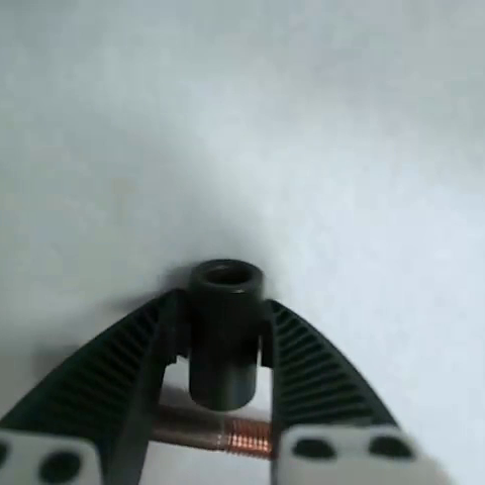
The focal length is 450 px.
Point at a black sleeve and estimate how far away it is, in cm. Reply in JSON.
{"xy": [225, 334], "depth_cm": 11.8}
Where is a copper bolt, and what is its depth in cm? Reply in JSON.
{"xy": [219, 432], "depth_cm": 13.8}
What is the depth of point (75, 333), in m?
0.144
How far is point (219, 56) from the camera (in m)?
0.114
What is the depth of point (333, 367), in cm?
9.7
